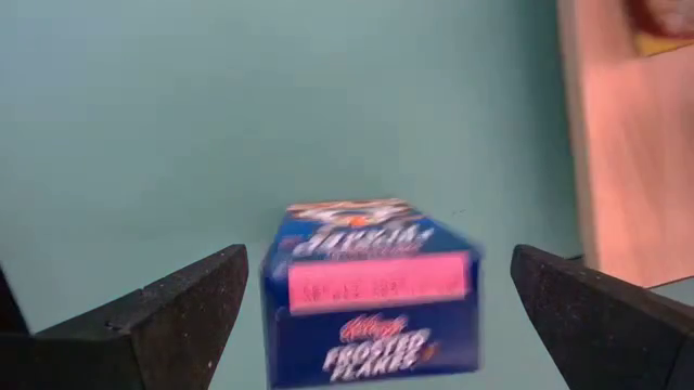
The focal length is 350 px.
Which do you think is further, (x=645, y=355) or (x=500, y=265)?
(x=500, y=265)

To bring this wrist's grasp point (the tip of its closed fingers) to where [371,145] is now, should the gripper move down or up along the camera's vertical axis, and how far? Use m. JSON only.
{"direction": "up", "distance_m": 0.051}

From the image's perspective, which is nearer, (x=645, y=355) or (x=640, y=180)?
(x=645, y=355)

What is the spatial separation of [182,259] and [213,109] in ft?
0.30

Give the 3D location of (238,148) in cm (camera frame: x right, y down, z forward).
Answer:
(-6.6, -2.9, 20.5)

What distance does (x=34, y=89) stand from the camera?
0.627 feet

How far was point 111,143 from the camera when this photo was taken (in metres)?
0.20

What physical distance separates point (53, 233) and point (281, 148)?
0.14m

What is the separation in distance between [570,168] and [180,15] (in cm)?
24.9

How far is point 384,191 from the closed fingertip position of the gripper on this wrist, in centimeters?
10.9

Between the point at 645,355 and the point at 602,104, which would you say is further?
the point at 602,104

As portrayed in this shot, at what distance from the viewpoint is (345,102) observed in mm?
206

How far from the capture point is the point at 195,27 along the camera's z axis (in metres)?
0.19

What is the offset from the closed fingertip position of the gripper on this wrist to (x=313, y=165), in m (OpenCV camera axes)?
(-0.032, -0.039, 0.100)

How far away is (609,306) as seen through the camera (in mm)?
71

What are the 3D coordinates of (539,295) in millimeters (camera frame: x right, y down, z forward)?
(50, 26, 93)

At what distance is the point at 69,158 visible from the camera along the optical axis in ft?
0.65

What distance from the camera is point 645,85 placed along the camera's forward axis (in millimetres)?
187

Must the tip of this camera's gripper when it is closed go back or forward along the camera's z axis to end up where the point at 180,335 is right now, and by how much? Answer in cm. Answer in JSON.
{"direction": "back", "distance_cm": 3.8}

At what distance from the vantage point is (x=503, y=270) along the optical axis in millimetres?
229

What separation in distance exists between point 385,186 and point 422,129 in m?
0.04

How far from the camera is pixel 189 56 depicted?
19.5 centimetres

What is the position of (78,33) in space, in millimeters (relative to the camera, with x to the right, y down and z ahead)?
(-147, -90, 189)

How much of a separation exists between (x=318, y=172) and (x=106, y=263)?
13.8cm

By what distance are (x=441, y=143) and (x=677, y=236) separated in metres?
0.14
